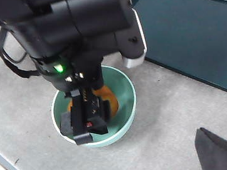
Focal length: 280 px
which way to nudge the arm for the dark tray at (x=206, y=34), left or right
right
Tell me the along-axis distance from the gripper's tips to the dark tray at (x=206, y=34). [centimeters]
33.8
